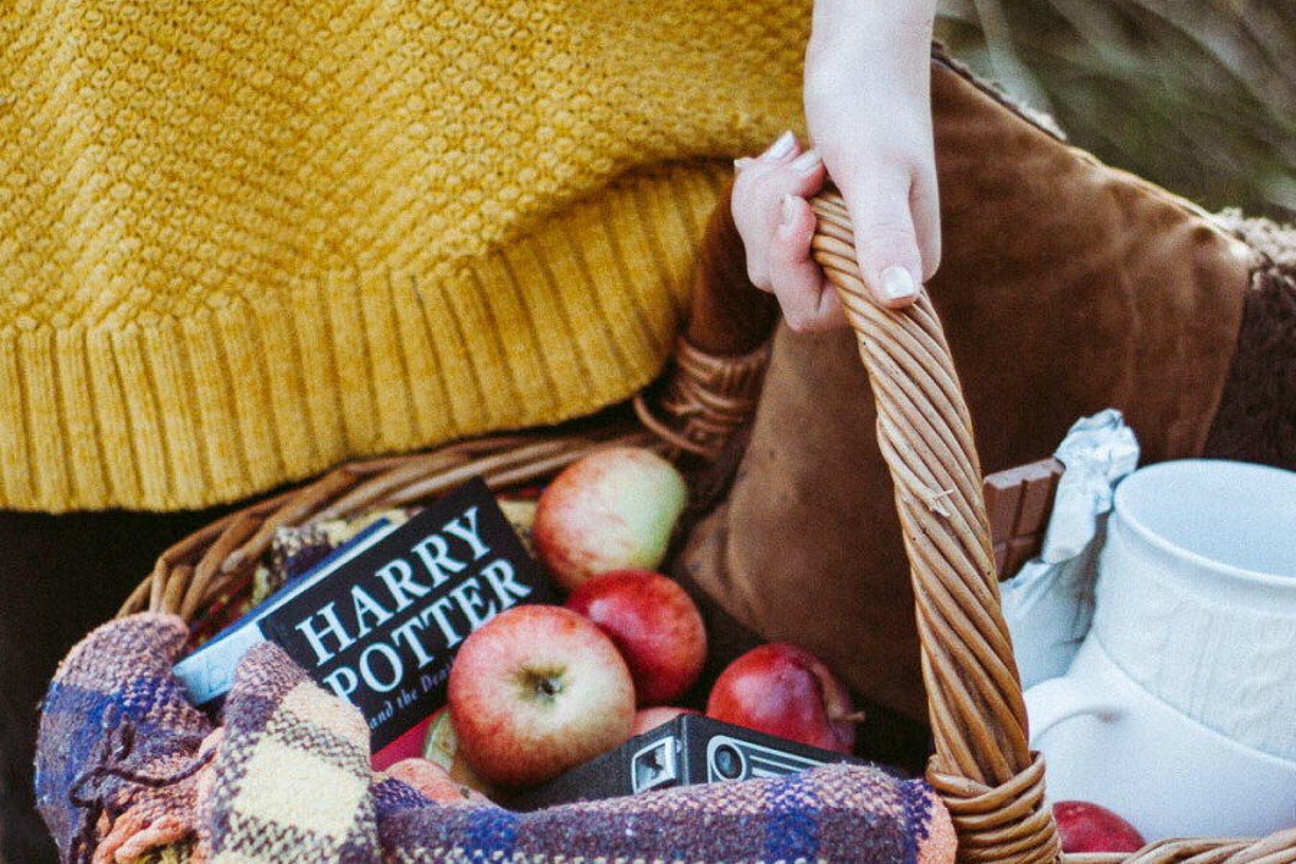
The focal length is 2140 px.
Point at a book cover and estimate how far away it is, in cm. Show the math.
Position in the image: (398, 611)
Edges: (208, 697), (519, 537)
Span in pixels = sqrt((519 - 208)^2 + (697 - 537)^2) = 350 px
Real span: about 14.4 cm
Distance from the camera = focal length * real span / span in pixels = 2140 * 14.4 / 350 = 88.0 cm
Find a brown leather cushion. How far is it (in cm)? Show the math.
Position in the image: (1024, 365)
Edges: (739, 624), (1159, 189)
Span in pixels = sqrt((1159 - 739)^2 + (624 - 189)^2) = 605 px
Real span: about 25.0 cm
Distance from the camera = focal length * real span / span in pixels = 2140 * 25.0 / 605 = 88.4 cm
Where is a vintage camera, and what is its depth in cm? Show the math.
Position in the image: (677, 762)
Edges: (509, 801), (840, 753)
Span in pixels = sqrt((840 - 509)^2 + (801 - 753)^2) = 334 px
Real span: about 12.2 cm
Distance from the camera = focal length * real span / span in pixels = 2140 * 12.2 / 334 = 78.2 cm
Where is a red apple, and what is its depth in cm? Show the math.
Position in the image: (539, 694)
Edges: (461, 742), (617, 647)
Span in pixels = sqrt((617 - 461)^2 + (742 - 647)^2) = 183 px
Real span: about 7.4 cm
Distance from the camera = focal length * real span / span in pixels = 2140 * 7.4 / 183 = 86.5 cm
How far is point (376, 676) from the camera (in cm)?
86.6
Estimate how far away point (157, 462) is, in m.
0.859
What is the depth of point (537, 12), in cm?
83.2
